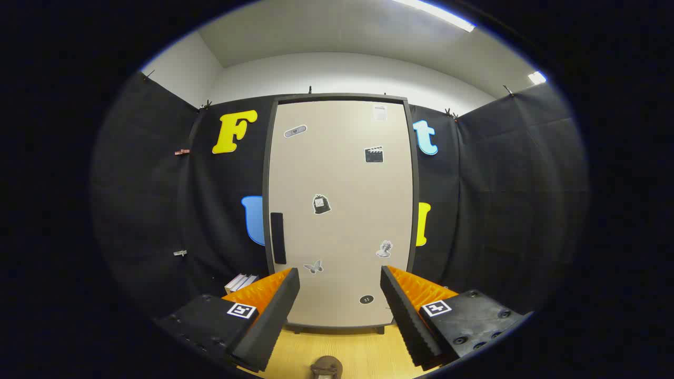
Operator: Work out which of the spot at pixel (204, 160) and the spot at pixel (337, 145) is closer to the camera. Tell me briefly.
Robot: I'd say the spot at pixel (337, 145).
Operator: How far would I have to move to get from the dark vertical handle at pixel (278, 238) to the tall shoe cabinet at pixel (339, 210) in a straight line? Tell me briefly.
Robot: Estimated: 17.3 centimeters.
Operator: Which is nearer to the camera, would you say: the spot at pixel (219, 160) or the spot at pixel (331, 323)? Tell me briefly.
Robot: The spot at pixel (331, 323) is closer.
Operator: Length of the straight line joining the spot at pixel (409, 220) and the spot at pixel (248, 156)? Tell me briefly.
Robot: It comes to 87.8 centimeters.
